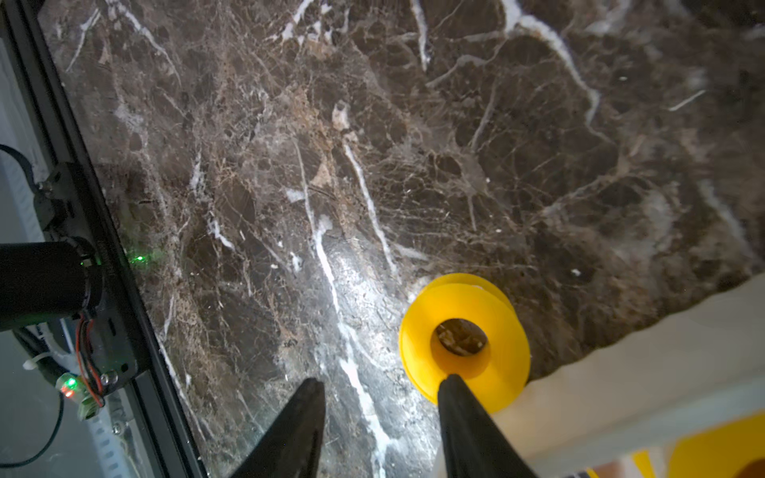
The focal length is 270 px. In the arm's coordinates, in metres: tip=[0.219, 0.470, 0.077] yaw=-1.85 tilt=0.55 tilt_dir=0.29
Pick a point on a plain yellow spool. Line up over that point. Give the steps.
Plain yellow spool: at (458, 296)
Going straight down, the gripper lands at: (406, 348)
Offset right in the image ≈ 0.024 m
Offset up in the image ≈ 0.027 m
Image right, in the arm's axes = (cos(yaw), sin(yaw)) = (cos(-1.85), sin(-1.85)) = (-0.276, -0.961)
Image up, in the arm's axes = (-sin(yaw), cos(yaw)) = (0.961, -0.276)
Move = offset right · image right + offset up · image up = 0.024 · (-0.276, -0.961) + 0.027 · (0.961, -0.276) = (0.019, -0.031) m
Goal = tip + move = (0.219, 0.470) + (0.019, -0.031) = (0.238, 0.439) m
Length of the move = √(0.019² + (-0.031)²) = 0.036 m
Lined up already (within 0.02 m)? 0.036 ≥ 0.02, so no
